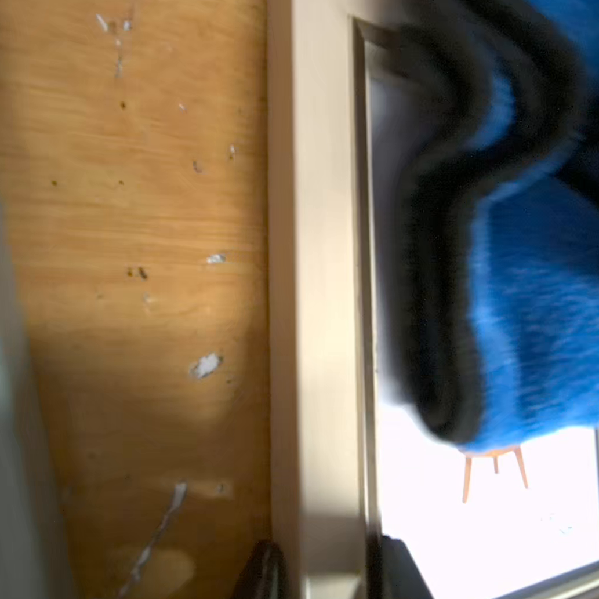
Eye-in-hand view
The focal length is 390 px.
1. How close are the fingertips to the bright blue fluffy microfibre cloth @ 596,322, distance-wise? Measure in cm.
8.5
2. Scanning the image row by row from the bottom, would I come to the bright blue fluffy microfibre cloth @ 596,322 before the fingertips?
no
